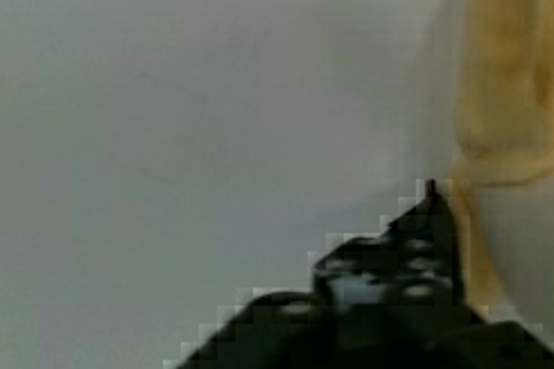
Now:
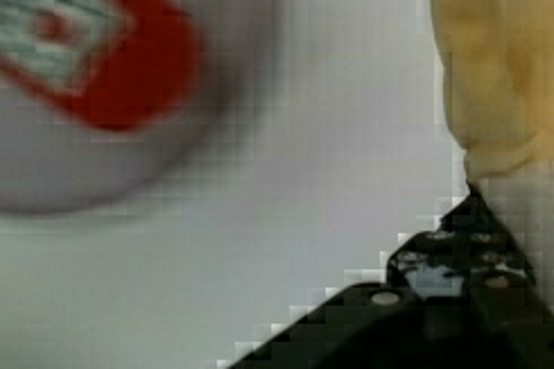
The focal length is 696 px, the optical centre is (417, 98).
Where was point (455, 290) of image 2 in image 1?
on the gripper
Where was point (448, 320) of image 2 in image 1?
on the gripper
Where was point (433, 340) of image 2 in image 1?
on the gripper
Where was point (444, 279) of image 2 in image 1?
on the gripper
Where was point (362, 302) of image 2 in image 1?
on the gripper
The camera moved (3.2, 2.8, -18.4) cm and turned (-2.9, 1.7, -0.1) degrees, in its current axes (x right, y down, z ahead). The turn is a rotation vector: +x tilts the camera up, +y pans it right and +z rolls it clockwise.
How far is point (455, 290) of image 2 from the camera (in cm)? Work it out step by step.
Same point in image 1: it moves with the camera, so can't triangulate
Depth: about 11.2 cm
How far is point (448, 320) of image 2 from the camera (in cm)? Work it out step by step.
Same point in image 1: it moves with the camera, so can't triangulate
Depth: about 10.9 cm
